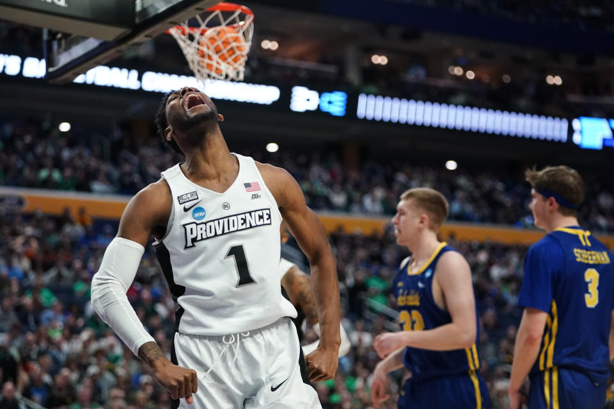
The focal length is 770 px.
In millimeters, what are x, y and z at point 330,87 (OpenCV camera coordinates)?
(726, -3629, 24078)

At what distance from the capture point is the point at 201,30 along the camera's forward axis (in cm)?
719

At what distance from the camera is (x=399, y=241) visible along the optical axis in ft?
16.2

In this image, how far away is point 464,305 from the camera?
14.4 ft

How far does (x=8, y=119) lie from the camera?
22.7 m

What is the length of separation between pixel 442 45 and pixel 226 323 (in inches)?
1092

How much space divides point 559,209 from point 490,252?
19168mm

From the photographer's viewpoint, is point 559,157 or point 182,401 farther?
point 559,157

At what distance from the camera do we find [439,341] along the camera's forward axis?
4328 millimetres

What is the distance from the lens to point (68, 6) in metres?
4.43

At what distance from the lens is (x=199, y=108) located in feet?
10.2

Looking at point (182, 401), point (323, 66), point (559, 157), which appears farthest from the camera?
point (559, 157)

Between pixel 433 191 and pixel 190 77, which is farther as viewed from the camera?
pixel 190 77

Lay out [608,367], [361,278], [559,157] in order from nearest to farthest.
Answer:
1. [608,367]
2. [361,278]
3. [559,157]

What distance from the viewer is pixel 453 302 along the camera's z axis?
4.40 metres

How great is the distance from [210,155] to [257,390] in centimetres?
96

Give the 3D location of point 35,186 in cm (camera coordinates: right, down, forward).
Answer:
(-650, -44, 1853)

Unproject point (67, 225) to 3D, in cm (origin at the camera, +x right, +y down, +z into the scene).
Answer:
(-501, 43, 1620)

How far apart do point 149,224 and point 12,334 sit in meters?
8.80

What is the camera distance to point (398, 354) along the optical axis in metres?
4.91

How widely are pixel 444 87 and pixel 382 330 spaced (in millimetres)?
13586

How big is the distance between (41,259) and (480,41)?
20.0m

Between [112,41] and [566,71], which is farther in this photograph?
[566,71]
